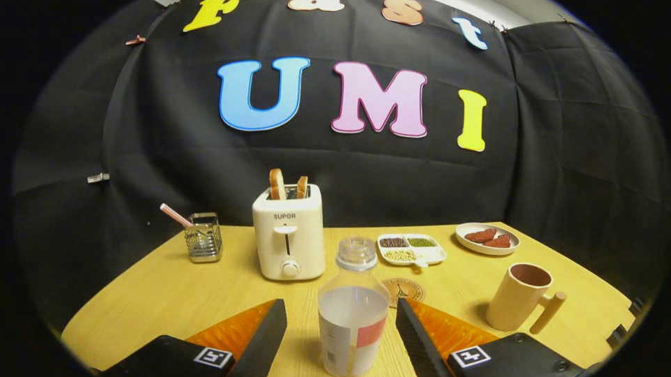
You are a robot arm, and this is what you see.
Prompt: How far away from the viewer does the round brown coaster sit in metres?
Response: Its depth is about 0.330 m.

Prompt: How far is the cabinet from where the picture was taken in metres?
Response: The camera can't see the cabinet from here.

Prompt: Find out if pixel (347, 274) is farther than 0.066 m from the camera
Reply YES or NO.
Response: YES

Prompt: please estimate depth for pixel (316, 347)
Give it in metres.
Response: 0.210 m.

